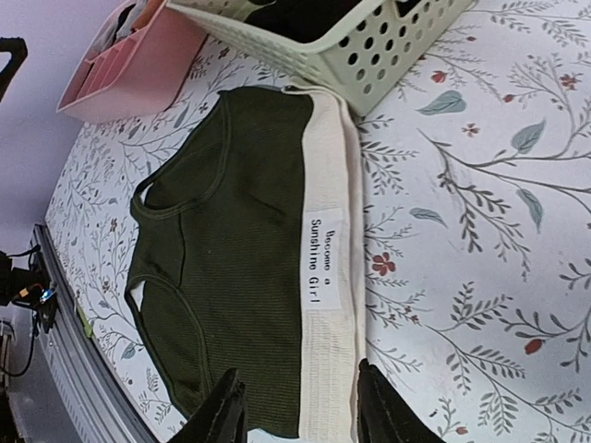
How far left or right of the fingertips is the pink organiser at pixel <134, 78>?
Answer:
left 18.1 centimeters
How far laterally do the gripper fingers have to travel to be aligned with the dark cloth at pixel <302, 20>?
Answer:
right 0.3 centimeters
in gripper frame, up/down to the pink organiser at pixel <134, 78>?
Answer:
up 10.3 centimeters
